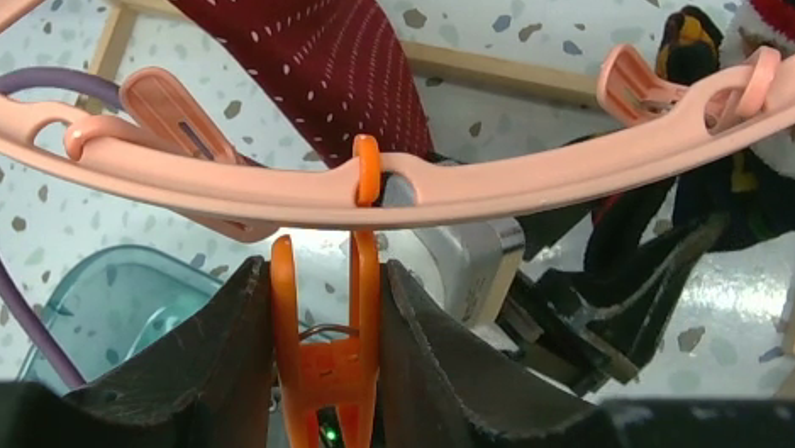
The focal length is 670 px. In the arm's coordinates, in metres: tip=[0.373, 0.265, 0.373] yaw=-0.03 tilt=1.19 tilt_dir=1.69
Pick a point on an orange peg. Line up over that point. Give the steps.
Orange peg: at (322, 362)
Going straight down, the gripper lands at: (325, 273)
Error right in the picture ≈ 0.003 m
Error up in the picture ≈ -0.020 m
Picture right, in the arm's axes = (cos(yaw), sin(yaw)) = (cos(-0.03), sin(-0.03)) = (1.000, -0.030)
Picture up, in the arm's axes = (-sin(yaw), cos(yaw)) = (0.030, 1.000)
Move = error right × picture right + error up × picture up = 0.003 × (1.000, -0.030) + (-0.020) × (0.030, 1.000) = (0.002, -0.020) m
Target = tip + move = (0.373, 0.265) + (0.002, -0.020) = (0.375, 0.245) m
Distance to move = √(0.002² + (-0.020)²) = 0.02010 m
Lined up before moving (within 0.02 m)? 0.02010 ≥ 0.02, so no
